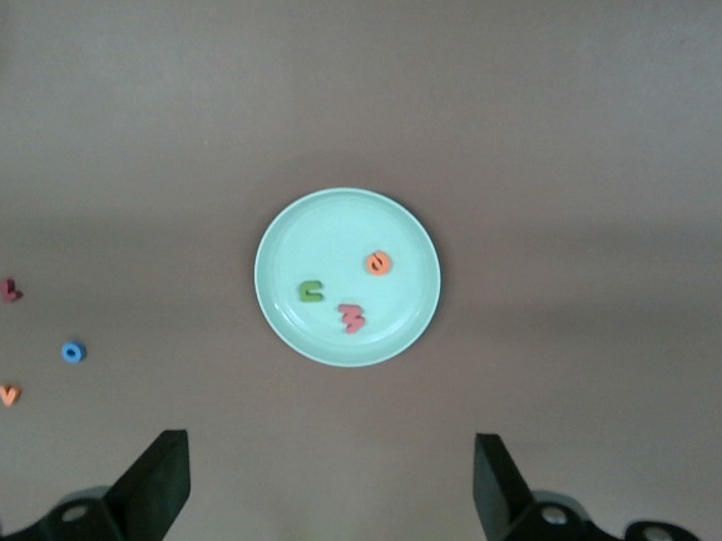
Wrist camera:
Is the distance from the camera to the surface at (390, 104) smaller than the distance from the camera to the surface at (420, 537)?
Yes

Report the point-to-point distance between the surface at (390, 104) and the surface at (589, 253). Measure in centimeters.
26.3

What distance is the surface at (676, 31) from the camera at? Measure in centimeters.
44.9

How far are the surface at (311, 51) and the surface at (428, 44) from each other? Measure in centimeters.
11.5

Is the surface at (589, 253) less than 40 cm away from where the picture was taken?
No

